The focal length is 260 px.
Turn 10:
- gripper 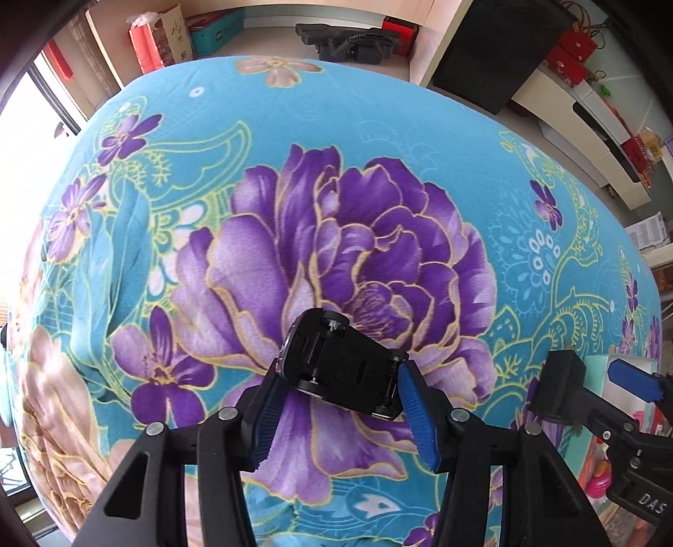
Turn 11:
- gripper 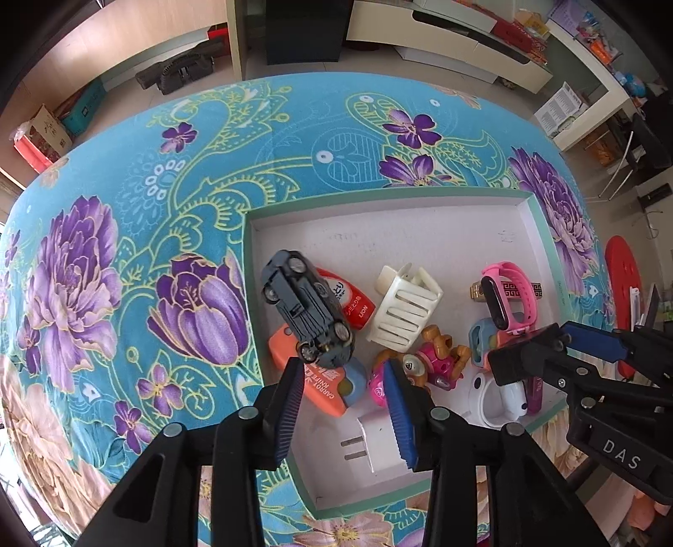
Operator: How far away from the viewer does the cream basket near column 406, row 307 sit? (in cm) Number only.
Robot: 14.9
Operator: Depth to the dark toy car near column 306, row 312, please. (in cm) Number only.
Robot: 14.7
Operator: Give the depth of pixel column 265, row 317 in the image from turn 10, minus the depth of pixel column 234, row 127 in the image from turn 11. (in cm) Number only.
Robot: -7.2
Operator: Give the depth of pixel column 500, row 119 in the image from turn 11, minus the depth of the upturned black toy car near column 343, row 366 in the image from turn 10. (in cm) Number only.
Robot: 15.6
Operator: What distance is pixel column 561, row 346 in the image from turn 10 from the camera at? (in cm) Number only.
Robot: 15.5
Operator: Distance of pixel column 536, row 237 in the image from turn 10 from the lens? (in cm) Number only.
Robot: 15.8
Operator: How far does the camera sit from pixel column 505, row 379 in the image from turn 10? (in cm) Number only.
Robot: 14.2
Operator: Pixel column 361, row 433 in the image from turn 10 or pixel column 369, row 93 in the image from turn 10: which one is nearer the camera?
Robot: pixel column 361, row 433 in the image from turn 10
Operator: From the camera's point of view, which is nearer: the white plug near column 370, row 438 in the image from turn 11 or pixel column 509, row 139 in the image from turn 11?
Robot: white plug near column 370, row 438 in the image from turn 11
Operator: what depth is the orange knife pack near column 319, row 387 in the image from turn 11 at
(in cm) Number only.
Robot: 15.8
